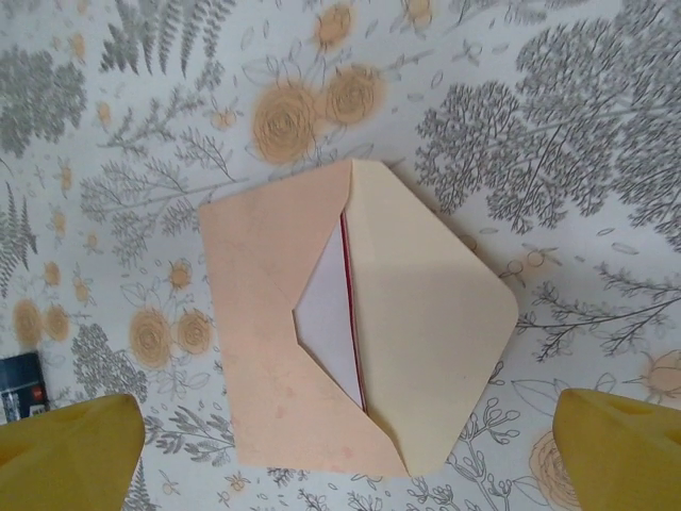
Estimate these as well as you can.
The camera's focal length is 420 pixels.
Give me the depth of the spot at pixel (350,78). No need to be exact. 21 cm.
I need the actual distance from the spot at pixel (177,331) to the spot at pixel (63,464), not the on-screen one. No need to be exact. Around 21 cm, point to point.
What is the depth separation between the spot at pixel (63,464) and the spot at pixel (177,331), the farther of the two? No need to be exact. 20 cm farther.
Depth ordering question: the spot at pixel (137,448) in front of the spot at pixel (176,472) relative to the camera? Yes.
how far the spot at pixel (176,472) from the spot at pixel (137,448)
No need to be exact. It comes to 22 cm.
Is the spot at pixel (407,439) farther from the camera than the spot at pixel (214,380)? No.
